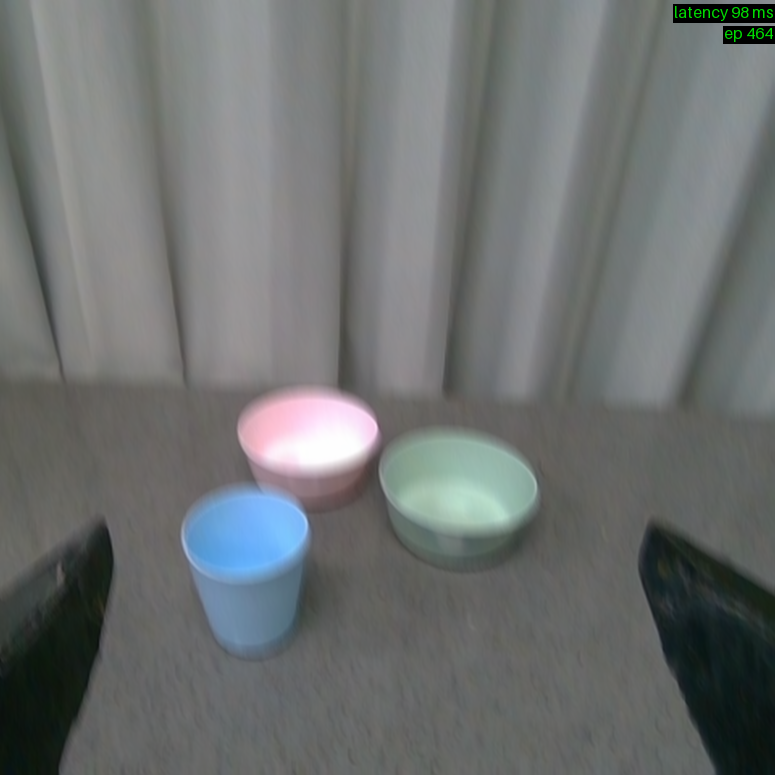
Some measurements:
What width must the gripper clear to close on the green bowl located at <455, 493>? about 11.5 cm
